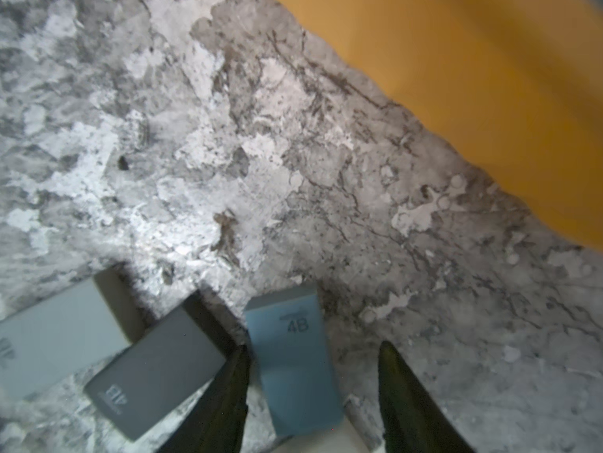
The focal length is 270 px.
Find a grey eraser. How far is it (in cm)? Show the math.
Location: (48, 332)
Endpoints: (43, 300), (77, 371)
Size in pixels = sqrt((77 - 43)^2 + (371 - 300)^2) = 79 px
Real size ≈ 2.4 cm
Distance = focal length * real size / size in pixels = 270 * 2.4 / 79 = 8.2 cm
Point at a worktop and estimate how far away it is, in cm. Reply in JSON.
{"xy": [478, 348], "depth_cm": 10.0}
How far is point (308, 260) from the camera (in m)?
0.10
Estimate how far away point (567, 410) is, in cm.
10.5
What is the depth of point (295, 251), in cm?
9.4
